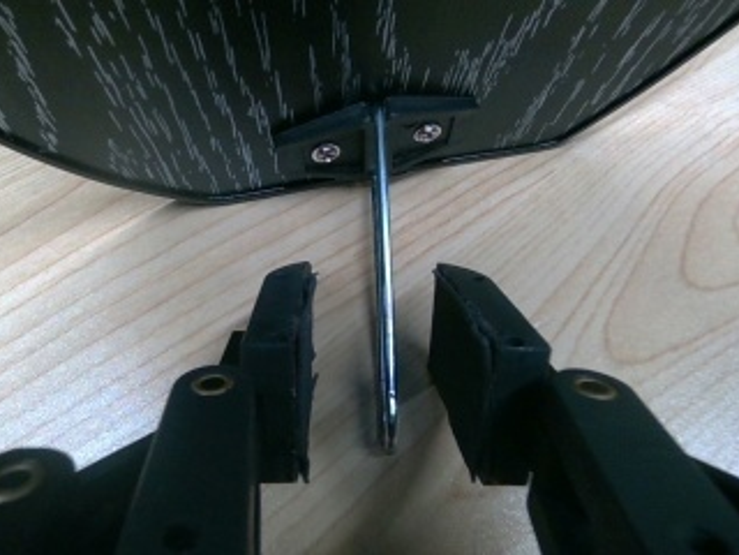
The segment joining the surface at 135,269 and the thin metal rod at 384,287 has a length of 63 mm.
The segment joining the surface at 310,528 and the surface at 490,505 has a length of 34 mm.
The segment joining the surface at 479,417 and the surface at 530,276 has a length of 58 mm.
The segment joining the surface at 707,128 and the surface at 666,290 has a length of 61 mm.
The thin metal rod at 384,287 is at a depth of 109 mm.
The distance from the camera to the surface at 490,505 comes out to 95 mm.
